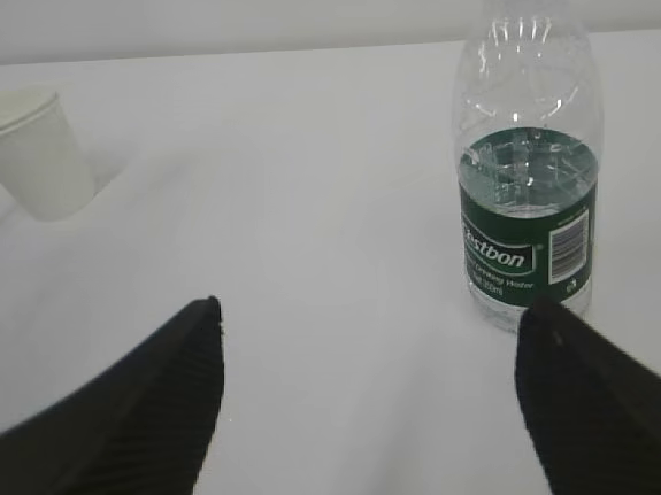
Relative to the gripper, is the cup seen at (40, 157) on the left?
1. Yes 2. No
1
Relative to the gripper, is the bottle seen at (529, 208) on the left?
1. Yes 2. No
2
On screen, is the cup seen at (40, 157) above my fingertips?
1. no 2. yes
2
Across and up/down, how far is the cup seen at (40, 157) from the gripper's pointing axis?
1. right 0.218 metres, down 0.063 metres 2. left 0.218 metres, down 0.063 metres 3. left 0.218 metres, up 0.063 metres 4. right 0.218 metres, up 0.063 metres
2
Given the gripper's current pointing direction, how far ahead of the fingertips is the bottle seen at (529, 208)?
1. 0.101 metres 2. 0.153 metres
1
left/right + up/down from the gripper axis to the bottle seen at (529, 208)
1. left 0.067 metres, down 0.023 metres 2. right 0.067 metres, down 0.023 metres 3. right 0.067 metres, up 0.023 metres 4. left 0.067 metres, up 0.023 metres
2
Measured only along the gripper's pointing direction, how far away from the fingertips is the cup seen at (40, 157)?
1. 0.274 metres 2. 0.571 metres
1
